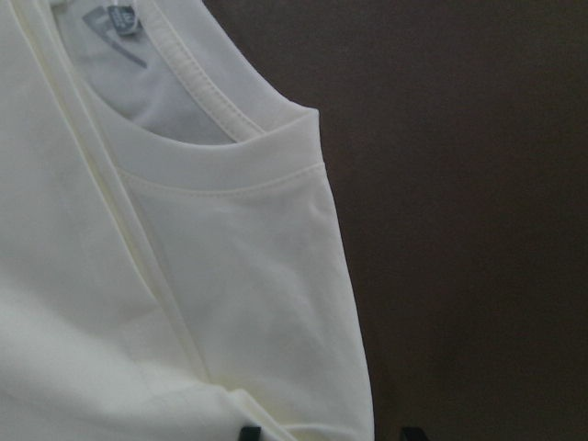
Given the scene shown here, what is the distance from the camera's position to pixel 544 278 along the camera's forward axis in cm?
17.0

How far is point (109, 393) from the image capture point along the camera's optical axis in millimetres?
174

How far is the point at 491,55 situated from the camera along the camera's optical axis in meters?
0.179

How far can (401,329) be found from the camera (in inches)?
6.82

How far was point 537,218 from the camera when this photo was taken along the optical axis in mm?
172

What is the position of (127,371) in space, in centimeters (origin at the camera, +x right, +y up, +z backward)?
(-7.0, -6.4, -17.7)

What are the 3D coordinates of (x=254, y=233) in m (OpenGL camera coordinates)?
(-0.017, -0.006, -0.179)

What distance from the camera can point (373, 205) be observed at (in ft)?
0.585

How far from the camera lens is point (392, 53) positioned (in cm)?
18.3

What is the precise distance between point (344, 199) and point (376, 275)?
3.4cm

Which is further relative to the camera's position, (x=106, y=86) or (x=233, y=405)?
(x=106, y=86)

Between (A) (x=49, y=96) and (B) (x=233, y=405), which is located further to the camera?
(A) (x=49, y=96)

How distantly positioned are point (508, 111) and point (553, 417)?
0.124 meters

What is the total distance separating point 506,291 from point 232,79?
0.476 feet

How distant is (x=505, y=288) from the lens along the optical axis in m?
0.171

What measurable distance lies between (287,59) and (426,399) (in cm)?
15.4

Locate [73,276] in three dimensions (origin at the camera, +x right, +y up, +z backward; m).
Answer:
(-0.098, -0.025, -0.187)

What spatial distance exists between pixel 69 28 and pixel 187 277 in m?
0.126

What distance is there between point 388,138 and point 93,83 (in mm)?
134

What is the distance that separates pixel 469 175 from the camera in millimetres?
176
